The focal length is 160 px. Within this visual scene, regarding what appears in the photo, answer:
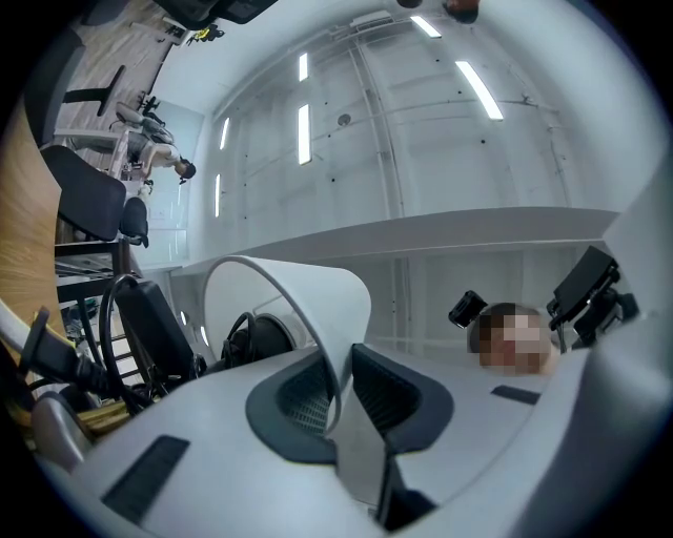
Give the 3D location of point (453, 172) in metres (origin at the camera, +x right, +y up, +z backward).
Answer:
(1.635, 1.347, -1.761)

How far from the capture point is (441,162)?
1.815 metres

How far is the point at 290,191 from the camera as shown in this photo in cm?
324.6

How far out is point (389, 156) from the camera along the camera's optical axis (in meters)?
2.113

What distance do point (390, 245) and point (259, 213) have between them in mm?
3861

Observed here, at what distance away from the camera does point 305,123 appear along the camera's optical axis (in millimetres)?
2045

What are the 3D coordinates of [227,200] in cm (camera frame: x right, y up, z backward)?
(-343.6, 209.5, -412.8)

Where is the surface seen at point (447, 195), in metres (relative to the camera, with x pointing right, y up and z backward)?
(1.528, 1.006, -1.862)

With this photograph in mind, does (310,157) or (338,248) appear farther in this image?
(310,157)

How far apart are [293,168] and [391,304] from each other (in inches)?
134.42

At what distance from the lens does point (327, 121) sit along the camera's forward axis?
262.8 centimetres

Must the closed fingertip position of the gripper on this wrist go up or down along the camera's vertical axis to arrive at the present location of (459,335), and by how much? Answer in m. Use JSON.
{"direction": "down", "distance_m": 0.943}

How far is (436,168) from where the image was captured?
73.17 inches

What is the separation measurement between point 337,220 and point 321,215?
1.190ft

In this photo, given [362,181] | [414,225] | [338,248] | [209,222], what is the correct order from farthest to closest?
[209,222]
[362,181]
[338,248]
[414,225]

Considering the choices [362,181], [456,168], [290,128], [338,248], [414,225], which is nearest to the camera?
[414,225]

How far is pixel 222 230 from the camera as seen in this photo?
4231 millimetres

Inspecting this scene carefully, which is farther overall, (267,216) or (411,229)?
(267,216)

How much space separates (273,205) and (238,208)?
1.650 meters

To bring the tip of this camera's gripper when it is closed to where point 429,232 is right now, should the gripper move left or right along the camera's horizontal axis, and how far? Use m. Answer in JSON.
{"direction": "right", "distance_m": 0.564}

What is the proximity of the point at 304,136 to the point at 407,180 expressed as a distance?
1750 millimetres

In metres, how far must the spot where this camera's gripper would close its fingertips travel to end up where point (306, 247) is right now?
1.284

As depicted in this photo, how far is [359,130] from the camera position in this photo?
7.749 feet

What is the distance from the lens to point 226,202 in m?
4.123

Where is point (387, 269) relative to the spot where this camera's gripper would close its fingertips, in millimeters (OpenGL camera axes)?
(717, 23, -2175)

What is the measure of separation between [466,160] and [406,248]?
2.081 meters

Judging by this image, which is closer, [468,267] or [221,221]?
[468,267]
